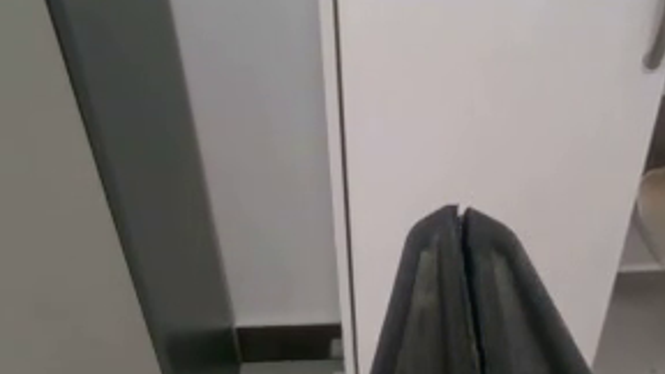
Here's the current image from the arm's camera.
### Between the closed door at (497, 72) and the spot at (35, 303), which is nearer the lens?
closed door at (497, 72)

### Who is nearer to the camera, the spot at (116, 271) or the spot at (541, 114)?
spot at (541, 114)

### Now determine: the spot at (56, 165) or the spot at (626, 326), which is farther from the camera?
spot at (626, 326)

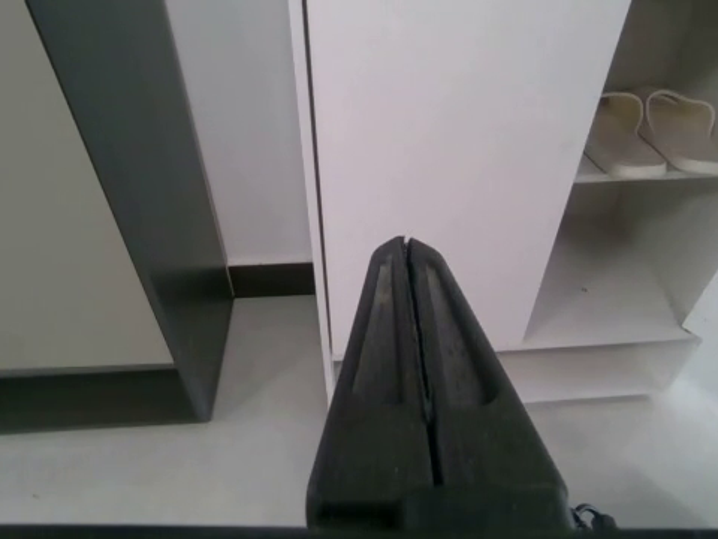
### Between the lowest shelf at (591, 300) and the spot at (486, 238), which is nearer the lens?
spot at (486, 238)

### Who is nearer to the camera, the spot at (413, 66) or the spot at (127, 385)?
spot at (413, 66)

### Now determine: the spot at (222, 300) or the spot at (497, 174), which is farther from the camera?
spot at (222, 300)

